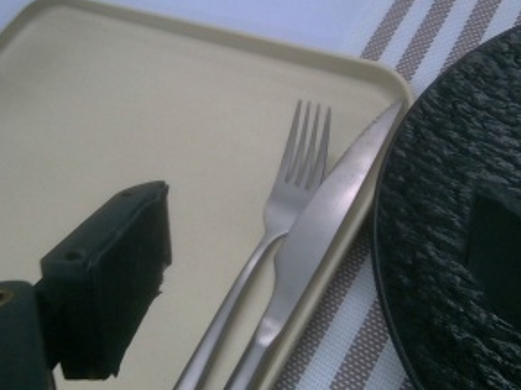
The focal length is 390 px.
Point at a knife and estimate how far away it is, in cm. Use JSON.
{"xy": [301, 254], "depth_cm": 17.4}
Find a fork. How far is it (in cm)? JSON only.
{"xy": [303, 161], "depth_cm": 19.9}
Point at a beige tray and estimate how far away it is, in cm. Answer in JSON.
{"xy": [111, 99], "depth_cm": 27.3}
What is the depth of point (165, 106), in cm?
25.3
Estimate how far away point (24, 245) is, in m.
0.237
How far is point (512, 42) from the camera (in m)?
0.169
